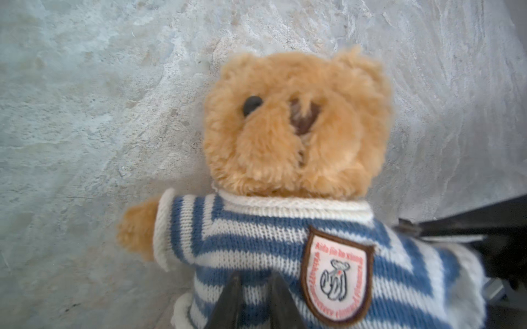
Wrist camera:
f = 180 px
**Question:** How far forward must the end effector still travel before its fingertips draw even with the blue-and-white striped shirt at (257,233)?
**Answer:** The fingertips would draw even with the blue-and-white striped shirt at (257,233) after a forward move of 1.7 centimeters.

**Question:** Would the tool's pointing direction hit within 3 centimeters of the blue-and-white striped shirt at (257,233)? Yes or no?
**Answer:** yes

